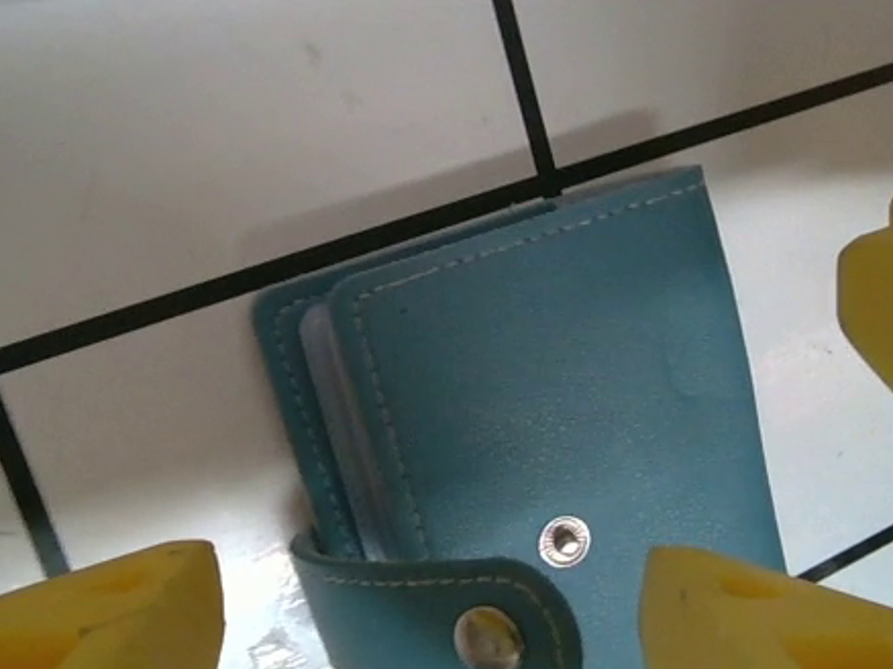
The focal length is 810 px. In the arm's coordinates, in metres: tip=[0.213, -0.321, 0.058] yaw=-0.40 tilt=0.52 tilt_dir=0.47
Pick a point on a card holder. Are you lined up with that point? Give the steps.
Card holder: pixel (516, 400)
Where the gripper would land: (356, 496)
Error right in the image ≈ 0.026 m
Error up in the image ≈ 0.014 m
Image right, in the arm's axes = (cos(yaw), sin(yaw)) = (cos(-0.40), sin(-0.40)) = (0.921, -0.389)
Image up, in the arm's axes = (-sin(yaw), cos(yaw)) = (0.389, 0.921)
Move = error right * image right + error up * image up = 0.026 * (0.921, -0.389) + 0.014 * (0.389, 0.921) = (0.029, 0.003) m
Goal = tip + move = (0.213, -0.321) + (0.029, 0.003) = (0.242, -0.318) m
Length of the move = sqrt(0.029^2 + 0.003^2) = 0.029 m
Lined up (within 0.02 m)? 0.029 >= 0.02, so no
